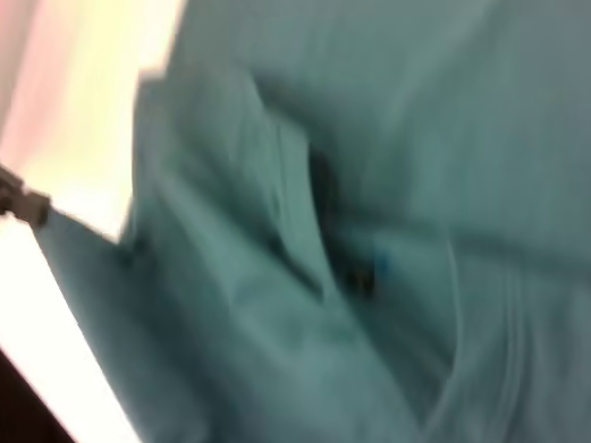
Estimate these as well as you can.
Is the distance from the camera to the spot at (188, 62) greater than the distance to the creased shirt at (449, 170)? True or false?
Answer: true
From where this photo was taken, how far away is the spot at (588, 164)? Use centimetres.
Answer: I'd say 27.7 cm.
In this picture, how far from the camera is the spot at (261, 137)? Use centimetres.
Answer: Somewhere near 43.3 cm.
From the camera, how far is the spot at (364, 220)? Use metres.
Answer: Somewhere near 0.357 m.
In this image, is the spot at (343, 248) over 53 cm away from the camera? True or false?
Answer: false
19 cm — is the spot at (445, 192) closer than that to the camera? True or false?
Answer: false
